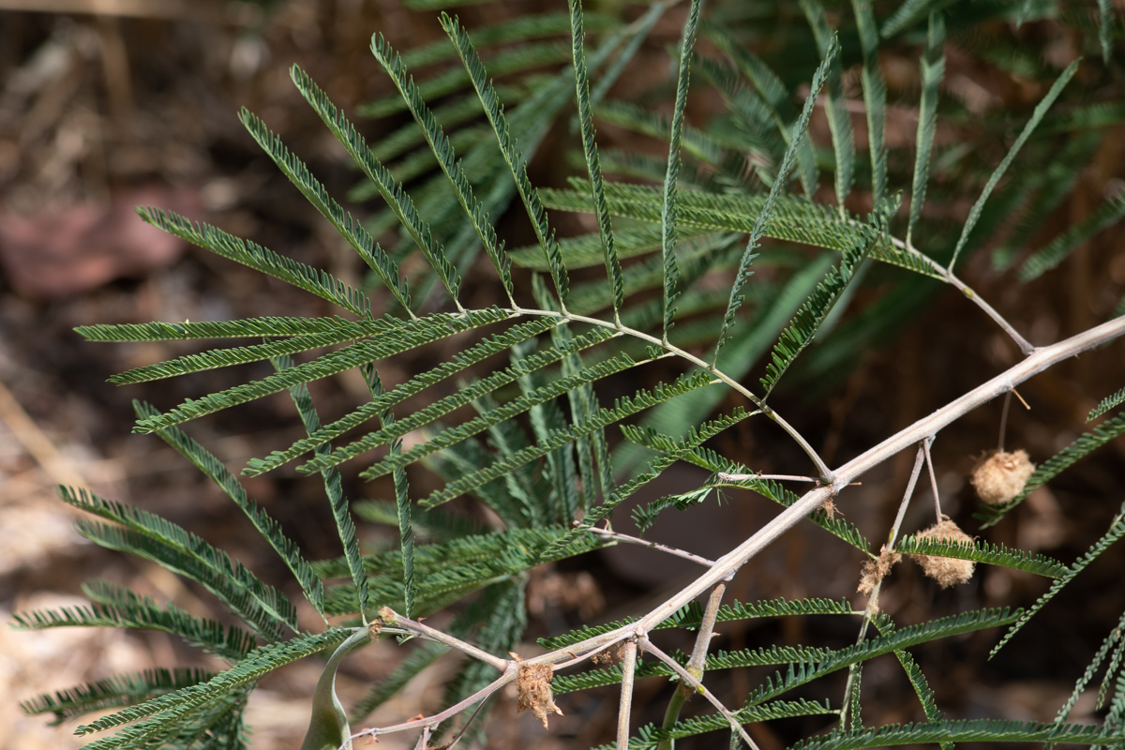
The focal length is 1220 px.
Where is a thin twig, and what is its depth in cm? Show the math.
Location: (699, 364)
Edges: (517, 307), (831, 472)
Apparent size = sqrt((831 - 517)**2 + (472 - 307)**2) = 355 px
Real size ~ 5.2 cm
Depth = focal length * real size / apparent size = 1220 * 5.2 / 355 = 17.9 cm
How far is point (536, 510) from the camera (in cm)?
22.7
